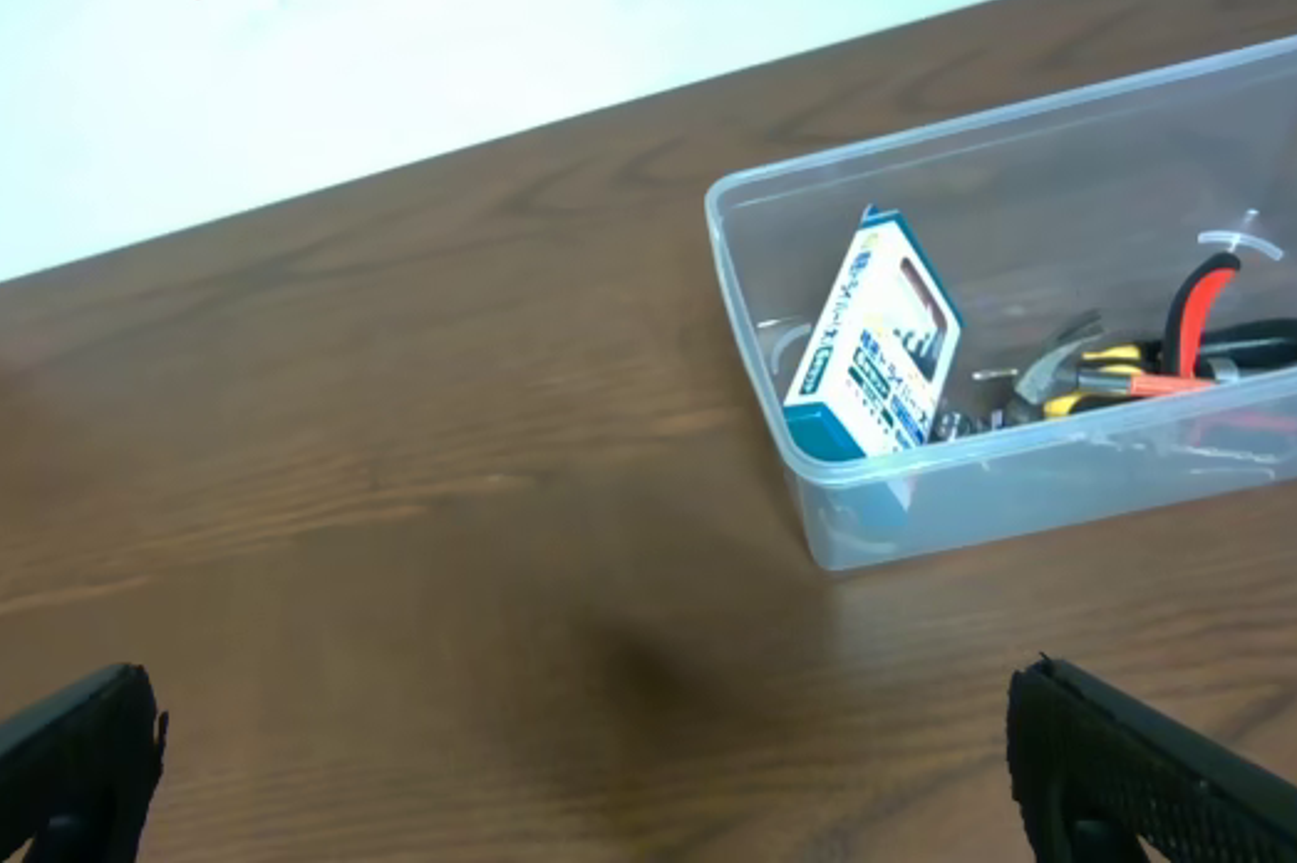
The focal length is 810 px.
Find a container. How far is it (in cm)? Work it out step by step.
Location: (1070, 194)
Opposite edges: (1043, 99), (1138, 510)
Apparent size = √((1138 − 1043)² + (510 − 99)²) = 422 px
True size ≈ 19.7 cm
Distance from the camera = focal length × true size / apparent size = 810 × 19.7 / 422 = 37.8 cm
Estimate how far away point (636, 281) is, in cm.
51.5
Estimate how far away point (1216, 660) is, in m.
0.309
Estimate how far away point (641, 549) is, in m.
0.393
